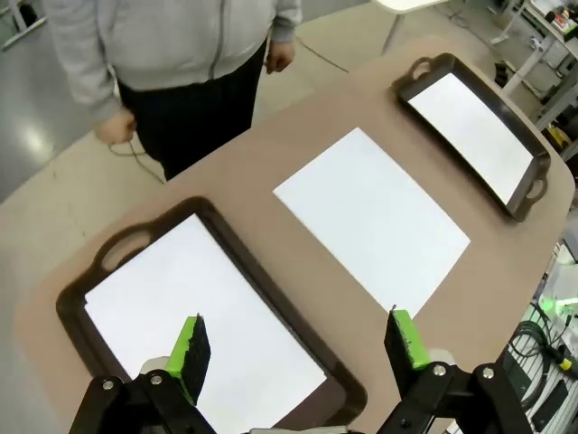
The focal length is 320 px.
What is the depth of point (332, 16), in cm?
206.8
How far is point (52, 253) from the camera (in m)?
1.29
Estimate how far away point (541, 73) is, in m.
2.43
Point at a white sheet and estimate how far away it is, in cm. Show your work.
Position in the image: (392, 237)
Edges: (316, 157), (438, 285)
Size in pixels = √((438 - 316)² + (285 - 157)²) = 177 px
True size ≈ 30.0 cm
Depth = focal length · true size / size in pixels = 320 · 30.0 / 177 = 54.2 cm
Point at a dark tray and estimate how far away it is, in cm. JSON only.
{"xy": [408, 86], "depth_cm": 63.7}
